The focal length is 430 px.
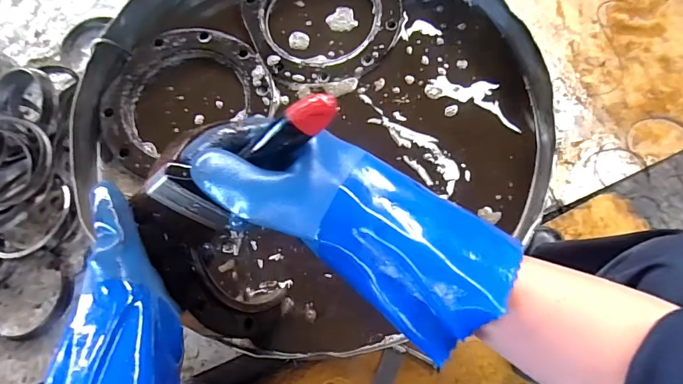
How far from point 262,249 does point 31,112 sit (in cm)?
80.8

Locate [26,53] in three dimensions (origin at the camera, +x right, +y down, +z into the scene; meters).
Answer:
(-0.748, -0.330, 0.994)

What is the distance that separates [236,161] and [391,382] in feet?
2.013

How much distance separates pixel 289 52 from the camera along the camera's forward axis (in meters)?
0.587

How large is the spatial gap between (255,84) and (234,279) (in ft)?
0.834

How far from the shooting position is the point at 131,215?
0.339 meters

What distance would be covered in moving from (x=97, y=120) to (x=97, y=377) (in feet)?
1.264

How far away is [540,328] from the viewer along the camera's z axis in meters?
0.252

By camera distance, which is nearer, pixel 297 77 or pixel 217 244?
pixel 217 244

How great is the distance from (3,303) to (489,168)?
3.111 feet

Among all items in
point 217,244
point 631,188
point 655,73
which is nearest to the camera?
point 217,244

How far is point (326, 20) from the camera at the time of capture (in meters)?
0.607

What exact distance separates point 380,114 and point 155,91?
0.309m

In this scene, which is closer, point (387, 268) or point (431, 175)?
point (387, 268)

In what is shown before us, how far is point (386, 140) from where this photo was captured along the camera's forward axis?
53.6 cm

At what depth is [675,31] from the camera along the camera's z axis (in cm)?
100.2

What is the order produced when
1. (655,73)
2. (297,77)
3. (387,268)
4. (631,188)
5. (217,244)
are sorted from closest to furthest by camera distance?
(387,268)
(217,244)
(297,77)
(631,188)
(655,73)

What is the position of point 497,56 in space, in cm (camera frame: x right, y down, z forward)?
(20.6, -18.1, 57.5)

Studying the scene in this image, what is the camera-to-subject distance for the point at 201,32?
59.1cm

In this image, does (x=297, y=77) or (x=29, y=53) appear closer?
(x=297, y=77)

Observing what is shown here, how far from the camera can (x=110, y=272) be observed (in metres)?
0.315

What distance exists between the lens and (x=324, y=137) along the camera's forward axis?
300 mm

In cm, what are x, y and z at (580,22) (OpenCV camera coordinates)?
(55.6, -39.5, 101.2)
